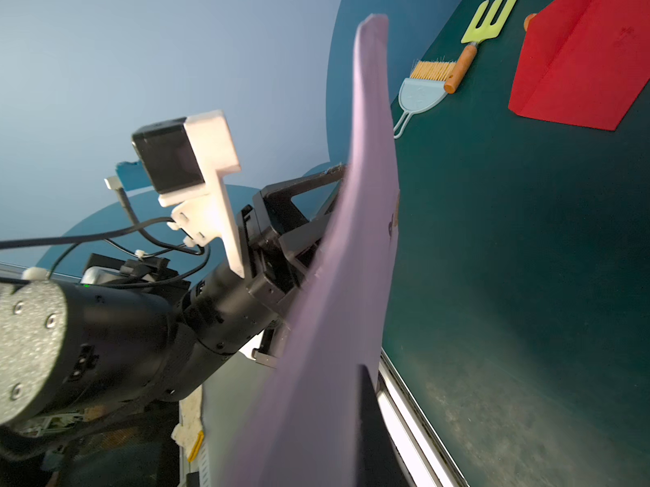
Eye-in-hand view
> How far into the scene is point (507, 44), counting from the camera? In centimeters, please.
I'd estimate 41.7 centimeters.
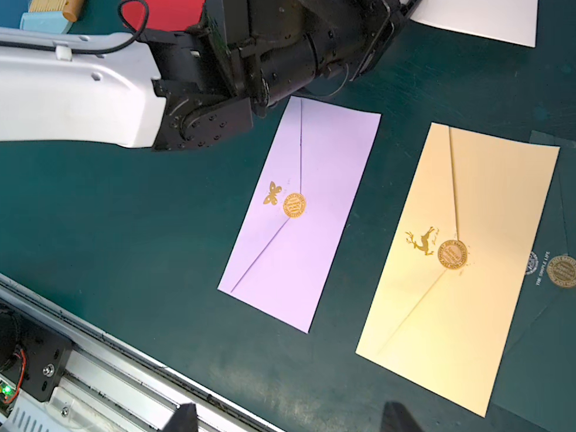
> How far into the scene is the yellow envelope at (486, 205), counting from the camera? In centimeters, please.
I'd estimate 36.1 centimeters.
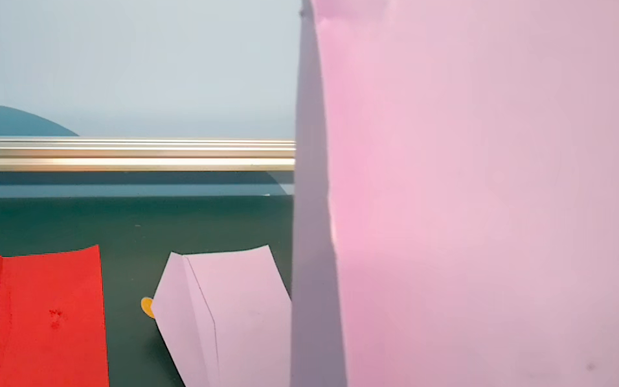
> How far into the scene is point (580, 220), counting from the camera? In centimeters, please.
I'd estimate 10.9 centimeters.
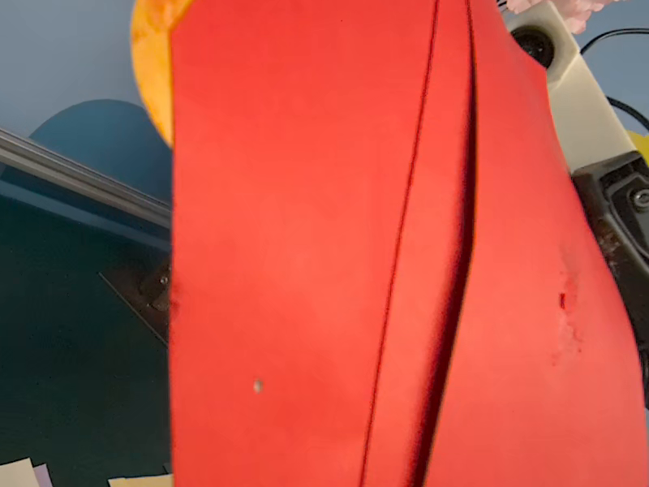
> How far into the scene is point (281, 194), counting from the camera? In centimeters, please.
I'd estimate 8.7 centimeters.
